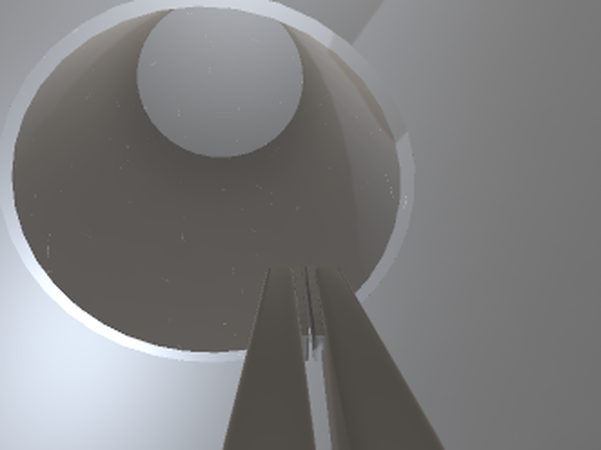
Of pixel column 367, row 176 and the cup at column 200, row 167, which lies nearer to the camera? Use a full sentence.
Of pixel column 367, row 176 and the cup at column 200, row 167, the one in front from the camera's view is pixel column 367, row 176.
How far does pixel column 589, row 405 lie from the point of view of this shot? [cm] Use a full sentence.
The z-distance from the camera to pixel column 589, row 405 is 30.3cm.
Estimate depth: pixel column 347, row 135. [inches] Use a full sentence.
In camera coordinates, pixel column 347, row 135 has a depth of 6.6in.
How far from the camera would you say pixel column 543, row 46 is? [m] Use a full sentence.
From the lens, pixel column 543, row 46 is about 0.216m away.
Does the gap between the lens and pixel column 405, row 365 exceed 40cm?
no
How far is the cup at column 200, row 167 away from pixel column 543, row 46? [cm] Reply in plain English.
Straight-line distance, the cup at column 200, row 167 to pixel column 543, row 46: 12.3cm.
